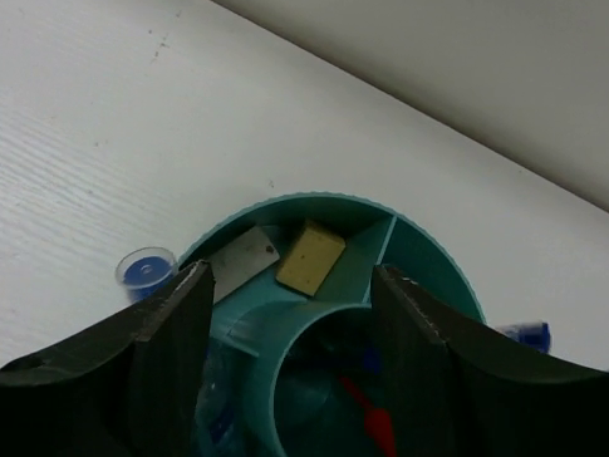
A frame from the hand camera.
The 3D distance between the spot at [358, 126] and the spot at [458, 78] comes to 6.7 cm.
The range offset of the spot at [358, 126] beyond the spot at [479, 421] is 25.1 cm.
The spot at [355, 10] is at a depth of 27.3 cm.
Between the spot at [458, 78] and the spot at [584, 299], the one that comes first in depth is the spot at [458, 78].
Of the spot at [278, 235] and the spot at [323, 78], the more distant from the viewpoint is the spot at [323, 78].
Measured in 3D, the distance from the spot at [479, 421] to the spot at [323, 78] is 27.6 cm.
